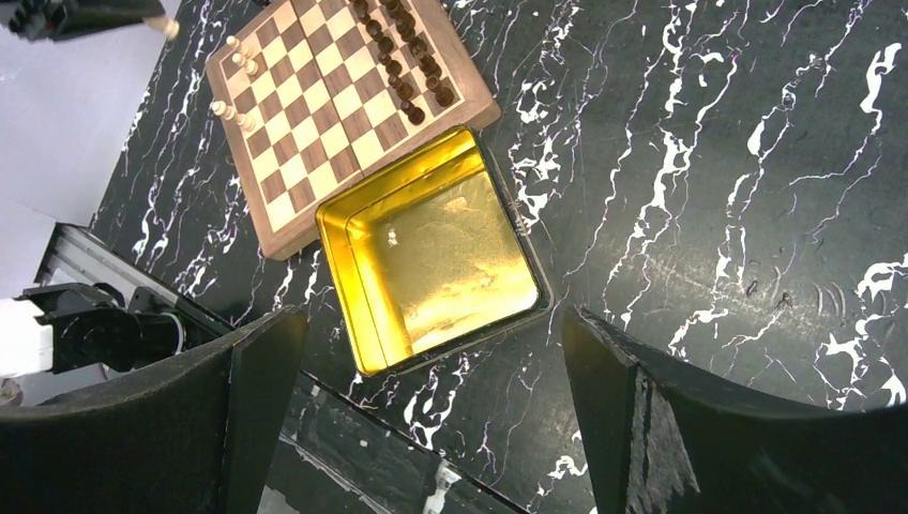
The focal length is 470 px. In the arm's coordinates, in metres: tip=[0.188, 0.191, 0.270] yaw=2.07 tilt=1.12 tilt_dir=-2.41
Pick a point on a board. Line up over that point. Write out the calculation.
Board: pixel (332, 131)
Spot straight below the gripper: (574, 339)
Error right in the image ≈ -0.227 m
Error up in the image ≈ 0.216 m
Image right, in the arm's axes = (cos(yaw), sin(yaw)) = (cos(2.07), sin(2.07)) = (-0.479, 0.878)
Image up, in the arm's axes = (-sin(yaw), cos(yaw)) = (-0.878, -0.479)
Move = error right * image right + error up * image up = -0.227 * (-0.479, 0.878) + 0.216 * (-0.878, -0.479) = (-0.081, -0.303) m
Target = tip + move = (0.188, 0.191) + (-0.081, -0.303) = (0.107, -0.112) m
Distance to move = sqrt((-0.081)^2 + (-0.303)^2) = 0.314 m
Already lined up (within 0.02 m)? 0.314 >= 0.02, so no
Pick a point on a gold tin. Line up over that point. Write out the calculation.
Gold tin: pixel (436, 273)
Spot straight below the gripper: (574, 339)
Error right in the image ≈ -0.123 m
Error up in the image ≈ 0.063 m
Image right, in the arm's axes = (cos(yaw), sin(yaw)) = (cos(2.07), sin(2.07)) = (-0.479, 0.878)
Image up, in the arm's axes = (-sin(yaw), cos(yaw)) = (-0.878, -0.479)
Move = error right * image right + error up * image up = -0.123 * (-0.479, 0.878) + 0.063 * (-0.878, -0.479) = (0.004, -0.138) m
Target = tip + move = (0.188, 0.191) + (0.004, -0.138) = (0.192, 0.053) m
Distance to move = sqrt(0.004^2 + (-0.138)^2) = 0.138 m
Already lined up (within 0.02 m)? 0.138 >= 0.02, so no
